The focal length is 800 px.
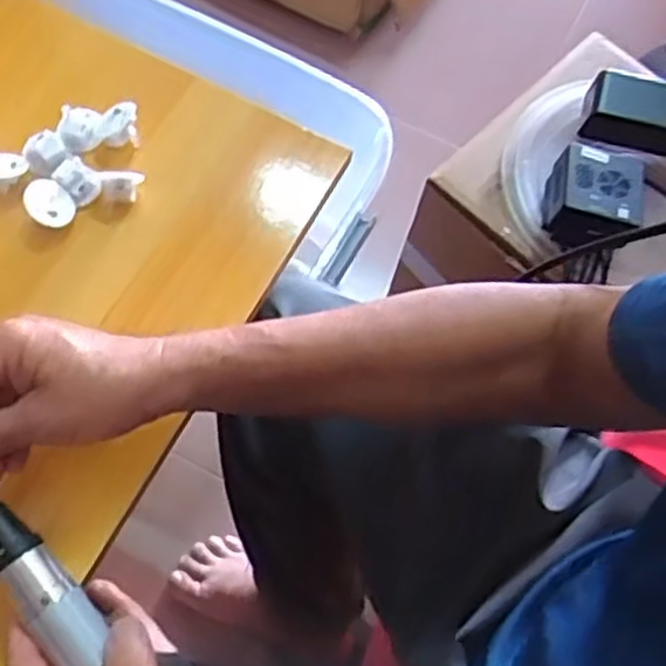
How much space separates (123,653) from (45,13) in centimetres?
44.8

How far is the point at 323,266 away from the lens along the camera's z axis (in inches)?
32.98

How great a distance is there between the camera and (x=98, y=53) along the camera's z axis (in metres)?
0.571

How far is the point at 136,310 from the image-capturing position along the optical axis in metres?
0.547

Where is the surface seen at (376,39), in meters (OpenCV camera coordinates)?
(0.061, -0.419, 1.168)

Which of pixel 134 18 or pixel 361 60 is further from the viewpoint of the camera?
pixel 361 60

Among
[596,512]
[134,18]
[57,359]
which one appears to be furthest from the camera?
[134,18]

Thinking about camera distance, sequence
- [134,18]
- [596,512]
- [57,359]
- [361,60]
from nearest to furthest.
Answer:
[57,359] < [596,512] < [134,18] < [361,60]

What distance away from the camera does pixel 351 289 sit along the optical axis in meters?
1.053

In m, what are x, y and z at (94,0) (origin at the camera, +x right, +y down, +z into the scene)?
(-0.275, -0.381, 0.925)

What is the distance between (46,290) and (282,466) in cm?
21.6

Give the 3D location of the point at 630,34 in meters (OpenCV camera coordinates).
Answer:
(0.512, -0.513, 1.431)

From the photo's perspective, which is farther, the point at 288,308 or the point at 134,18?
the point at 134,18

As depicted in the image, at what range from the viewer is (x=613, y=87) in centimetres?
74.9

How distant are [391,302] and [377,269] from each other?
0.606 metres

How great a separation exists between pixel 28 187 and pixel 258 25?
31.86 inches

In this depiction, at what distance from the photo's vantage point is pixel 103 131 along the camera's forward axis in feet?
1.803

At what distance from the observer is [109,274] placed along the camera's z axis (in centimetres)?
53.8

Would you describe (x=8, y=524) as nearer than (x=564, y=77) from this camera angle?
Yes

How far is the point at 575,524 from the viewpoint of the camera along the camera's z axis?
518mm

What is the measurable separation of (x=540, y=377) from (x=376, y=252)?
24.61 inches

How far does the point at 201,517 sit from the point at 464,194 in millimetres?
497

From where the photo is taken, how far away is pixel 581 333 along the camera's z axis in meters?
0.418
